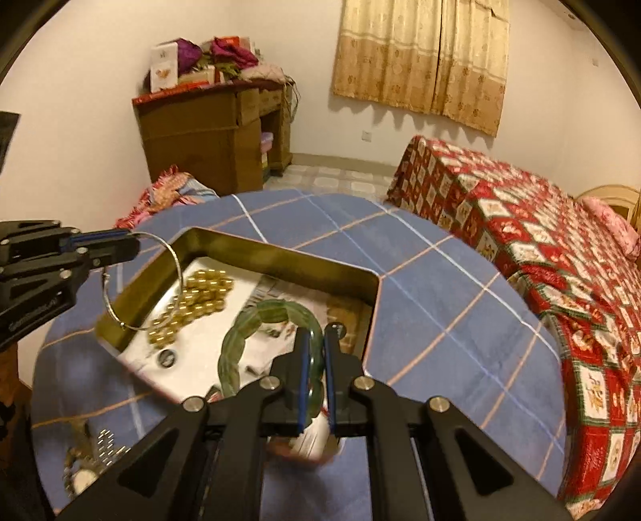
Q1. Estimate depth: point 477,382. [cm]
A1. 16.6

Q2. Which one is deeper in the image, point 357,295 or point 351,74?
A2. point 351,74

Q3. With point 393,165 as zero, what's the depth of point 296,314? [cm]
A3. -190.7

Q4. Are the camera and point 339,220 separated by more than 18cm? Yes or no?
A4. yes

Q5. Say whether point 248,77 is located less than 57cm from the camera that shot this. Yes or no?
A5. no

